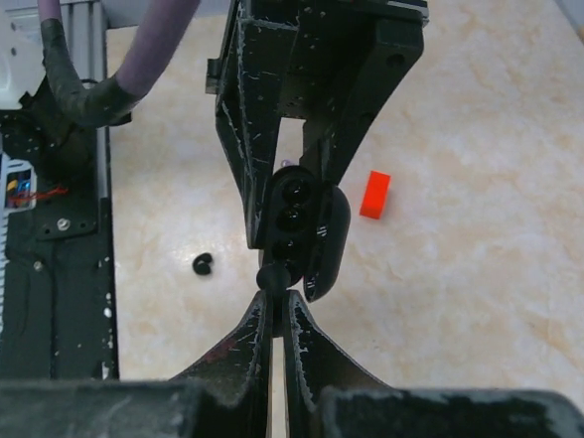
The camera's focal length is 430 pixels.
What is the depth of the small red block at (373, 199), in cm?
51.6
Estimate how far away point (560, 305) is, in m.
0.473
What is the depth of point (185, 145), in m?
0.555
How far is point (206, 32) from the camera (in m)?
0.643
